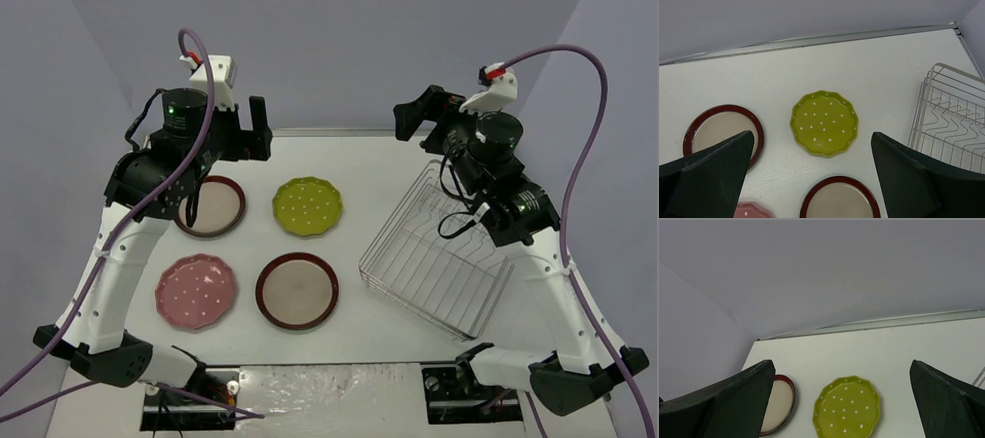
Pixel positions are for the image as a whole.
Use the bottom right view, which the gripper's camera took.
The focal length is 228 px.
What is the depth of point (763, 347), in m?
0.945
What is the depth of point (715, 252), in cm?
65.5
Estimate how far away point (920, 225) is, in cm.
48.0
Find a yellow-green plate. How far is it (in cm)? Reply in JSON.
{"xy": [846, 419], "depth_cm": 59.9}
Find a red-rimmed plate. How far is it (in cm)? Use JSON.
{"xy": [778, 404], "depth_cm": 72.3}
